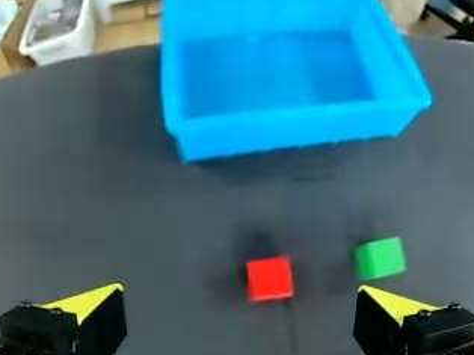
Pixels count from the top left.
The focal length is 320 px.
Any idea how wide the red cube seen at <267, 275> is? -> Around 3.3 cm
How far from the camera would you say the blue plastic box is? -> Around 33.3 cm
